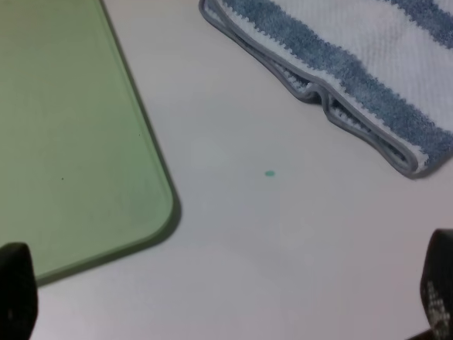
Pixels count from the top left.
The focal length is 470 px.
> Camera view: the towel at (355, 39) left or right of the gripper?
right
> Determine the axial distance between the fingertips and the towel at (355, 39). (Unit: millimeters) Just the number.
367
